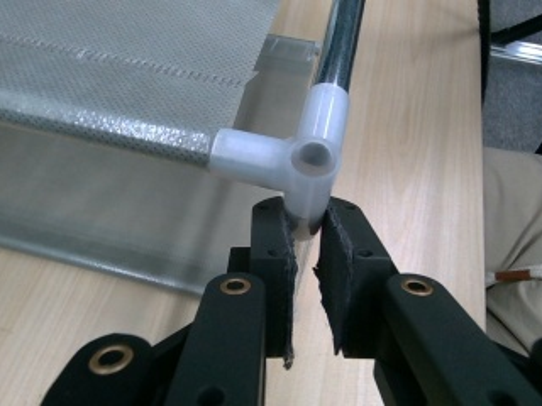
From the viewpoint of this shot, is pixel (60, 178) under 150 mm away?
nope
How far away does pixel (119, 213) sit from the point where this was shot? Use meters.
Looks like 0.29 m.
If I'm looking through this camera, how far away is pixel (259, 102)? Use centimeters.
Close to 34 cm.
